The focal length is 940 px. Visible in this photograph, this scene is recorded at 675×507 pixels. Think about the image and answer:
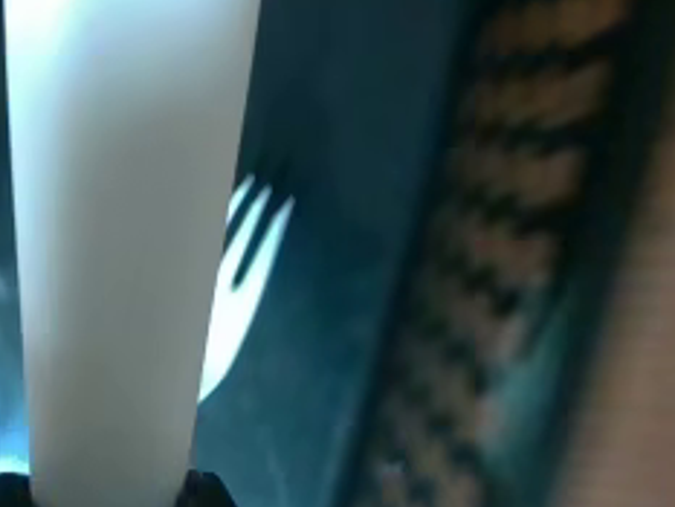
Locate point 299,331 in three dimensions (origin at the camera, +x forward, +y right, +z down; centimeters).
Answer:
(21.1, -0.9, 1.7)

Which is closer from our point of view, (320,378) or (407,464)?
(407,464)

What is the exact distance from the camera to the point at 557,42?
162mm

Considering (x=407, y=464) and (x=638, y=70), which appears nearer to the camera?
(x=638, y=70)

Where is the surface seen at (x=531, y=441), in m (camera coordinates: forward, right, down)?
(0.137, 0.024, 0.025)

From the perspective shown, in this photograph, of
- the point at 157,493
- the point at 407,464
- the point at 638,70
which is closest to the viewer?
the point at 157,493

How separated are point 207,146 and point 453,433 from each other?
0.09 metres

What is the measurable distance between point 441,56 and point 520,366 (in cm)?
8.3

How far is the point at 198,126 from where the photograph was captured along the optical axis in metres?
0.08

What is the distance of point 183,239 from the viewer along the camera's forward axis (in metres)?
0.09

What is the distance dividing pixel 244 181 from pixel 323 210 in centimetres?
1.8

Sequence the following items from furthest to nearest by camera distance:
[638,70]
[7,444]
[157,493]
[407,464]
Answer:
[7,444]
[407,464]
[638,70]
[157,493]

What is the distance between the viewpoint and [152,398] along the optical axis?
0.305 feet

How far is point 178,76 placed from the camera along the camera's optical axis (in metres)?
0.08

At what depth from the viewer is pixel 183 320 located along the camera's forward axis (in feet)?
0.30

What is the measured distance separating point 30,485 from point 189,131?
3.6 centimetres

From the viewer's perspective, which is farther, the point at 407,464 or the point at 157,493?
the point at 407,464

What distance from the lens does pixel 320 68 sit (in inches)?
8.03

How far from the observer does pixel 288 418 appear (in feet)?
0.70

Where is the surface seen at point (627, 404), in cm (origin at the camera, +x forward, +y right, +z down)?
(22.7, 6.0, 3.2)

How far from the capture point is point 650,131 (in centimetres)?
13.5

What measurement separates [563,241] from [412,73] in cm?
7.4

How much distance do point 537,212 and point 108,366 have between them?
3.27 inches
